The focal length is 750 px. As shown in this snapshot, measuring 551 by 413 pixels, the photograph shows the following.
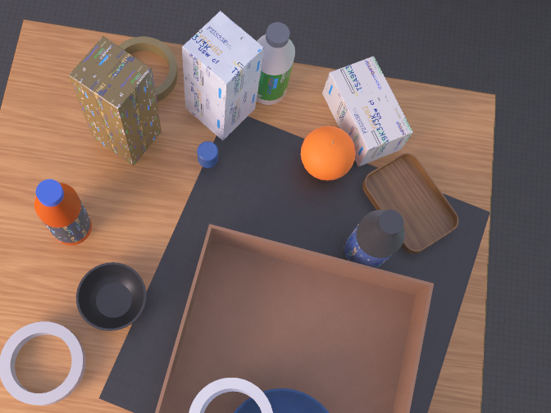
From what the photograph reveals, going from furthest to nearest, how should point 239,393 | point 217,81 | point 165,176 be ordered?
point 165,176 > point 239,393 > point 217,81

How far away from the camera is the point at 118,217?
1.040m

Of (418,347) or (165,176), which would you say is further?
(165,176)

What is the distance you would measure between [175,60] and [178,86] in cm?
3.9

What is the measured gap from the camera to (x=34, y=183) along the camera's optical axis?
104.4cm

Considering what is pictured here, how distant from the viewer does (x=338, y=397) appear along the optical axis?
3.262 feet

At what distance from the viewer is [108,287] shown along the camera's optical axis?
39.67 inches

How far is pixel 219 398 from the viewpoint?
3.217ft

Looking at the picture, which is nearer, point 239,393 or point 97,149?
point 239,393

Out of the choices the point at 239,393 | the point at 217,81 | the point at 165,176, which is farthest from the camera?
the point at 165,176

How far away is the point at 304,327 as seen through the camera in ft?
3.336

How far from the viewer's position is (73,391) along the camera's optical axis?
96.8cm

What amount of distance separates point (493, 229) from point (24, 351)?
138.1 centimetres

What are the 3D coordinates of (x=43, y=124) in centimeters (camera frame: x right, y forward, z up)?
(-32.8, 106.9, 11.6)

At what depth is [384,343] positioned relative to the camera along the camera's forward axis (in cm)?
102.0

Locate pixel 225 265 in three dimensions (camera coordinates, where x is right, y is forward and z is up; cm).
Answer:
(-6.8, 103.1, -8.0)

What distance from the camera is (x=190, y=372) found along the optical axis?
3.237 ft

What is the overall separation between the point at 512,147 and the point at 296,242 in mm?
1227

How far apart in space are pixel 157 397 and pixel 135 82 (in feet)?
1.327

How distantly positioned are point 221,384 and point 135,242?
0.245 m

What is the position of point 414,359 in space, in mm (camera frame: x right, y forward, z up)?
(176, 954, -193)

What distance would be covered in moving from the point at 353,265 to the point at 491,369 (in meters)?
1.084
